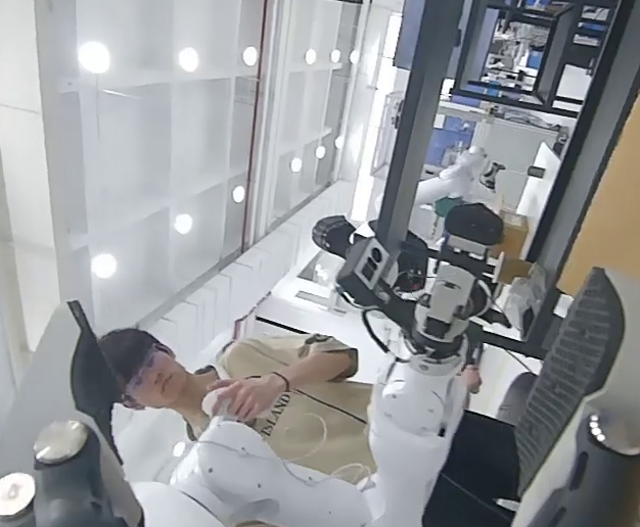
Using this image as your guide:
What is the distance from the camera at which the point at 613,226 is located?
1.212 feet

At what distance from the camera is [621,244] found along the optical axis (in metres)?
0.37

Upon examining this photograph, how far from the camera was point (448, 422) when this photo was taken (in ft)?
2.01

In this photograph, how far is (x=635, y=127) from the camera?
344 mm

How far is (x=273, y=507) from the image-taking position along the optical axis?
0.72 m

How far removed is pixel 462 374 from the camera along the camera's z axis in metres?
0.57

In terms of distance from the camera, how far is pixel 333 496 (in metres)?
0.76

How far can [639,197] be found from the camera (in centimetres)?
35.0
